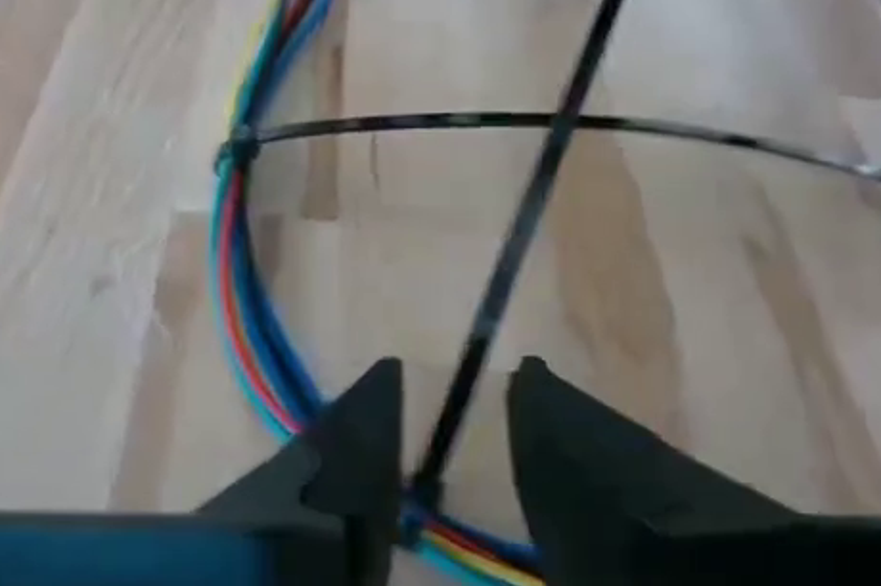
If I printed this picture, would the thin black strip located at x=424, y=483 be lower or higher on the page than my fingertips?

Lower

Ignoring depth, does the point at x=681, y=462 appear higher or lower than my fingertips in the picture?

Lower

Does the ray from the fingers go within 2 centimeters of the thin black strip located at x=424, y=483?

No

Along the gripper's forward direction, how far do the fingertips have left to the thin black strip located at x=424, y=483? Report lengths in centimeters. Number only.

1.4

